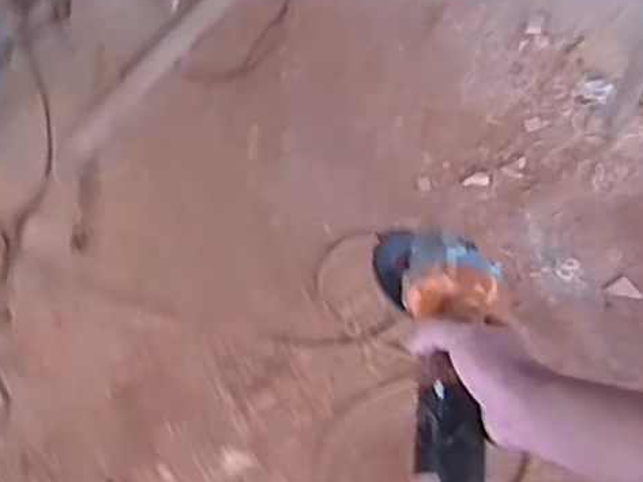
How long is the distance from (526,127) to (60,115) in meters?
1.042

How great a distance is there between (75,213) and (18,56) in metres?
0.455

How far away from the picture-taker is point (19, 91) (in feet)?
6.175

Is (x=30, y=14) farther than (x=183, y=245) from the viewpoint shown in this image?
Yes

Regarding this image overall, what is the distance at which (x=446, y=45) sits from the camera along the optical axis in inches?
70.40

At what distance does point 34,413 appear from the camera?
156.1 centimetres

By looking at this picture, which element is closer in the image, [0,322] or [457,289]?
[457,289]

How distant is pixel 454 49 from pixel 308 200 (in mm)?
468

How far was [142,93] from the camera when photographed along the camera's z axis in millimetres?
1884

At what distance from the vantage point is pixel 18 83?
6.186 feet

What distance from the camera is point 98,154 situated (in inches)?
71.07

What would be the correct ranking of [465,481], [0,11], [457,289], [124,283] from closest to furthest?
[465,481] → [457,289] → [124,283] → [0,11]

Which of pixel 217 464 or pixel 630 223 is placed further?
pixel 630 223

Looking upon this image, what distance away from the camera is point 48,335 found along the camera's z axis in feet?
5.325

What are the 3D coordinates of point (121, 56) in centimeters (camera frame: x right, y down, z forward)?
(-47.4, -43.7, 194.5)

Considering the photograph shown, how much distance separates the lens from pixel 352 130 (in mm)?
1788

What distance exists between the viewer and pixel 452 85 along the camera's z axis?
1791 millimetres

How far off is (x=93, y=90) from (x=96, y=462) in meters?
0.864

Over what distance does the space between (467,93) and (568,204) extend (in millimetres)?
336

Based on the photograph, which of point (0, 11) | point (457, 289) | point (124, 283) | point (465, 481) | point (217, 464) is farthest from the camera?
point (0, 11)

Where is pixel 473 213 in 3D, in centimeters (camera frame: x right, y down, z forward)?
(31.3, -5.7, 167.2)

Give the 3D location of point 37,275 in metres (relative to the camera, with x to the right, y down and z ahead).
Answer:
(-0.586, 0.072, 1.675)

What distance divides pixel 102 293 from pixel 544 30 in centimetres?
112.7
